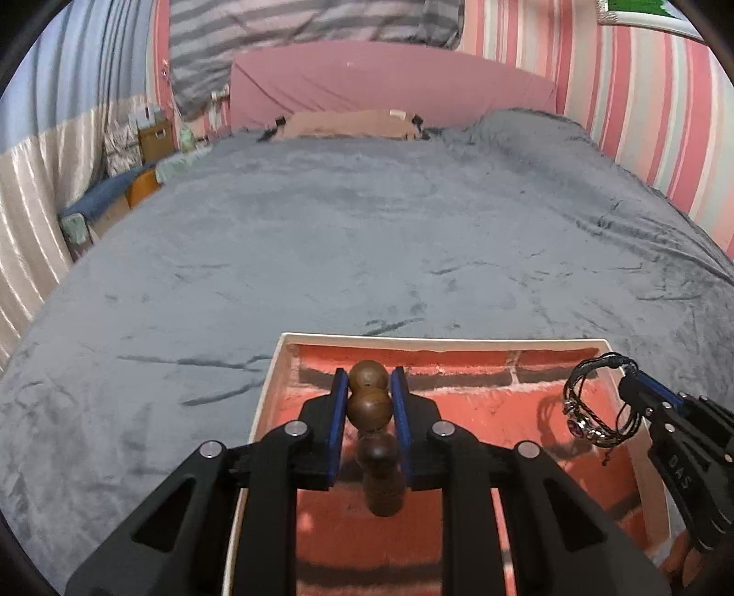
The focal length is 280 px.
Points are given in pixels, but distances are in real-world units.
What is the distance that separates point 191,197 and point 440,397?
26.72 inches

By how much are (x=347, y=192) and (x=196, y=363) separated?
437 mm

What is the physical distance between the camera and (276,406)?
7.51 inches

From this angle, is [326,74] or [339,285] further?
[326,74]

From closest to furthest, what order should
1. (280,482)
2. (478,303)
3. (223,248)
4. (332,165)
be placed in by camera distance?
1. (280,482)
2. (478,303)
3. (223,248)
4. (332,165)

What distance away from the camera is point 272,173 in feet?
2.163

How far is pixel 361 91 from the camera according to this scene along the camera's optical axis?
1230mm

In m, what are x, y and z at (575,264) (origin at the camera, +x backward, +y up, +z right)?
(-0.393, 0.063, 0.360)

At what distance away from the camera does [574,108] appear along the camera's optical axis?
3.461 ft

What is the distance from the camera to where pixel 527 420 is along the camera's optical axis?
0.652 feet

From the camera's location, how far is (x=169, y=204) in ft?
1.752

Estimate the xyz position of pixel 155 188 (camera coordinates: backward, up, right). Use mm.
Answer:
(-1222, 666, -1257)

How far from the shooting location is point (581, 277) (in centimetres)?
36.5

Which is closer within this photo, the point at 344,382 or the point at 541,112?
the point at 344,382

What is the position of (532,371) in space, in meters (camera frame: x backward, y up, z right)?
(-0.236, -0.069, 0.159)

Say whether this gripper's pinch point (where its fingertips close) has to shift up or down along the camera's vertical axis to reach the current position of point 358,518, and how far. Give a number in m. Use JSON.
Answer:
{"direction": "down", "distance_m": 0.108}

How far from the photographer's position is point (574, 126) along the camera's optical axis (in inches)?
40.00

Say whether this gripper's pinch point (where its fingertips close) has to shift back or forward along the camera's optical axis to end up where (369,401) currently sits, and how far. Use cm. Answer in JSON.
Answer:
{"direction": "back", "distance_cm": 3.2}

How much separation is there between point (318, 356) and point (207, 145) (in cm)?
177.7

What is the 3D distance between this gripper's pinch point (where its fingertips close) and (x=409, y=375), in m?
0.114

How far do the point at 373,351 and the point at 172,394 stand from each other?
0.626ft

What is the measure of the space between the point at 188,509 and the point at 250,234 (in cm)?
42.9

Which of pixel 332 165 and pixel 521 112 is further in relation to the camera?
pixel 521 112

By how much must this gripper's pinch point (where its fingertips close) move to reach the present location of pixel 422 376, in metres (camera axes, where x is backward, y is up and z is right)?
(-0.103, -0.030, 0.047)

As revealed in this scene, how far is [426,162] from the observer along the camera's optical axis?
76.4cm

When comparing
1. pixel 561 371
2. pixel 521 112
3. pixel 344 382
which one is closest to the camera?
pixel 344 382

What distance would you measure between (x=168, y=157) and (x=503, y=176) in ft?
5.998
